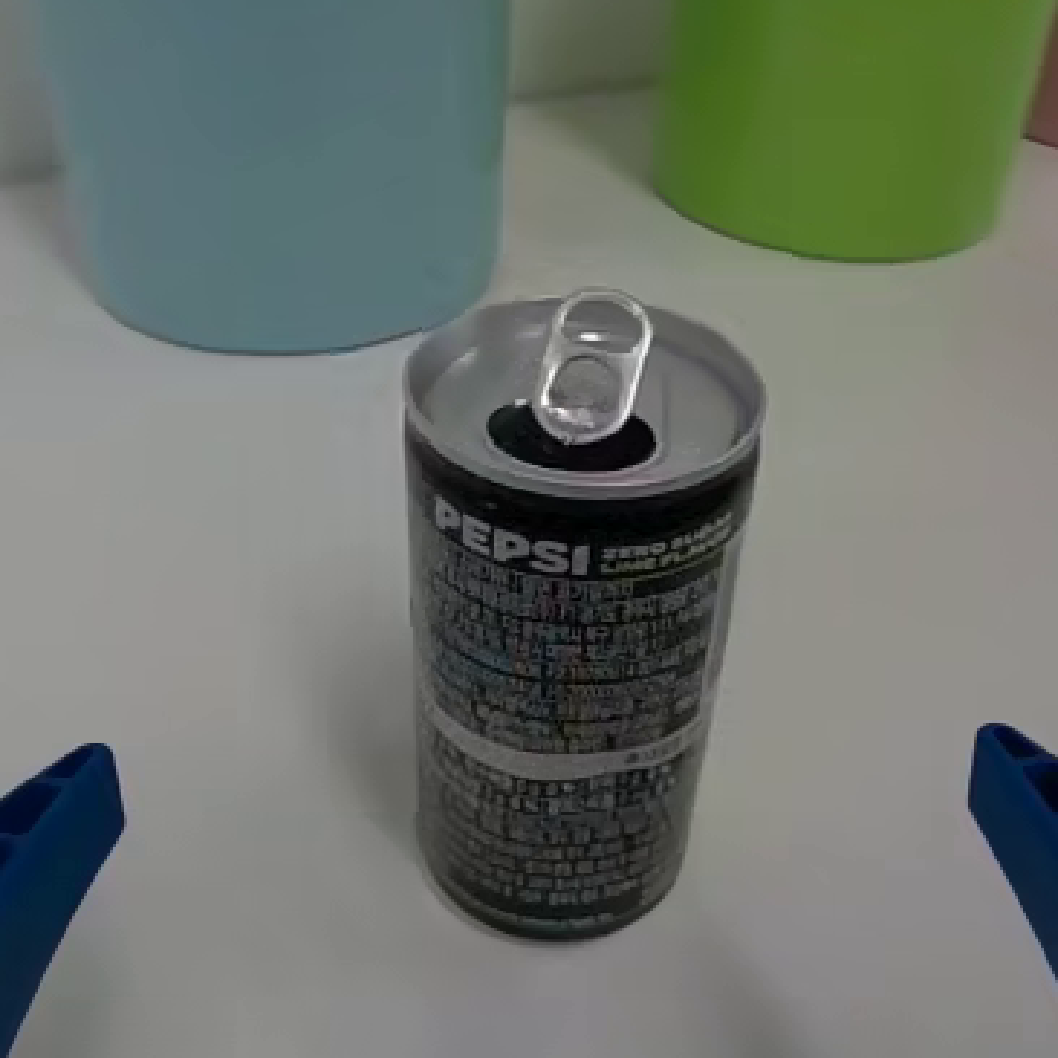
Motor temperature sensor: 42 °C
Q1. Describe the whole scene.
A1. An opened black Pepsi can with a silver top stands on a white surface. Behind it are a light blue container, a green one and the edge of a pinkish object. Two blue gripper fingers show at the lower left and right edges.

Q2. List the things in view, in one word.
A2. Containers

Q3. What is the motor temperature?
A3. It is 42 °C.

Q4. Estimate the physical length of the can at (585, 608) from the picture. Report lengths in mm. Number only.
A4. 109

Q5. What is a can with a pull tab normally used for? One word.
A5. Drinking

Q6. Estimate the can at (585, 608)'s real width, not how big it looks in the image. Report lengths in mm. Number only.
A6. 49

